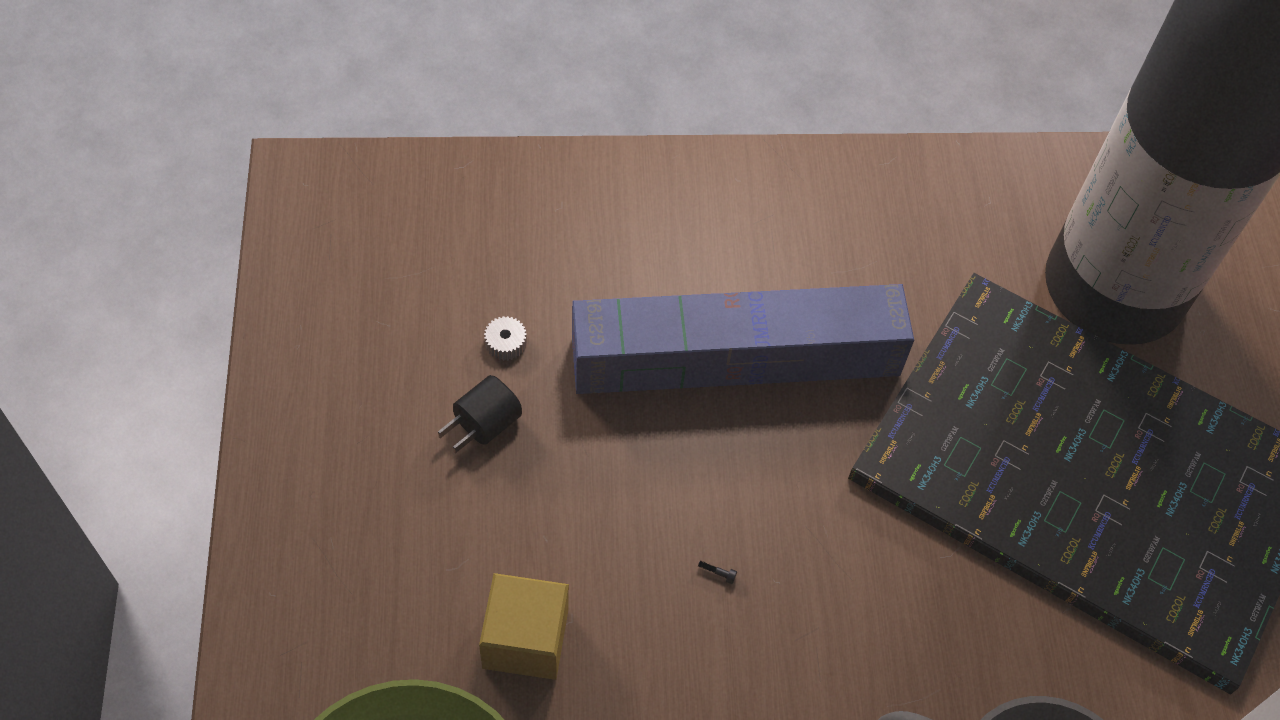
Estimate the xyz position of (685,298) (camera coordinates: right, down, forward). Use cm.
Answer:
(2.6, -3.5, 85.7)

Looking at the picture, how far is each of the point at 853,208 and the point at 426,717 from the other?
1.343 feet

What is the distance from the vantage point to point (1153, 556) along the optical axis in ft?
2.699

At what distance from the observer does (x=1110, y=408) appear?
86.8cm

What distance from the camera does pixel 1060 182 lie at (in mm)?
963

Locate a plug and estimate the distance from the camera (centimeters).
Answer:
(484, 412), 83.5 centimeters

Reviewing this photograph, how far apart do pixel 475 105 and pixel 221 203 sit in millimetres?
341

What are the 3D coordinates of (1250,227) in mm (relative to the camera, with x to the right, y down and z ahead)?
(383, -83, 952)

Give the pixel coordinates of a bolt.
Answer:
(719,571)

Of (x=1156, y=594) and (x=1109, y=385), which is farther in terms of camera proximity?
(x=1109, y=385)

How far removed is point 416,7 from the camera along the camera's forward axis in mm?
2018

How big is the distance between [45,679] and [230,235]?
2.089 ft

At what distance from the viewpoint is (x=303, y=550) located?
2.676 feet

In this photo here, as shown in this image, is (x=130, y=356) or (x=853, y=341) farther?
(x=130, y=356)

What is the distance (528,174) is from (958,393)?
11.68 inches

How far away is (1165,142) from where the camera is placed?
765 mm

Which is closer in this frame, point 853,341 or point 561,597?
point 561,597

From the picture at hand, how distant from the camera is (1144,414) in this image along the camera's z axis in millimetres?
867

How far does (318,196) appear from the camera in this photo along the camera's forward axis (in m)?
0.932
